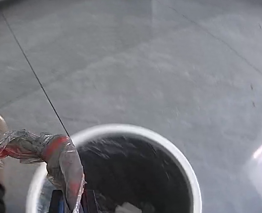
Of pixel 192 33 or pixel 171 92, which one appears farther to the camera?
pixel 192 33

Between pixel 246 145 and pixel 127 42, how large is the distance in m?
0.646

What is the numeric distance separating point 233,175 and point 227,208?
10.4 cm

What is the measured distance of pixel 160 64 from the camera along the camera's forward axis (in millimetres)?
895

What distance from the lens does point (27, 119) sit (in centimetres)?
72.6

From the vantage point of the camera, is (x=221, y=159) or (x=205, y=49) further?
(x=205, y=49)

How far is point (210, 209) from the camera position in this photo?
1.785 ft

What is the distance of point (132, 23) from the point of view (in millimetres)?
1099

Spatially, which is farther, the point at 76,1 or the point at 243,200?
the point at 76,1

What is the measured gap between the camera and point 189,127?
708mm

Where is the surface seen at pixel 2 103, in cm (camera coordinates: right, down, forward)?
(-49.0, -2.2, 77.6)

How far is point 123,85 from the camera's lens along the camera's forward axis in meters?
0.821

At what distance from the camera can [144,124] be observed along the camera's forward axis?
714 millimetres

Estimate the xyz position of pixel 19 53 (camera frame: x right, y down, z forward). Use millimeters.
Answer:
(-519, -271, 980)

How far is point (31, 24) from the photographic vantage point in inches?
45.89

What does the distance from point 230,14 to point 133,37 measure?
70.3 centimetres

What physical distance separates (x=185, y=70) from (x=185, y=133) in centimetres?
29.1
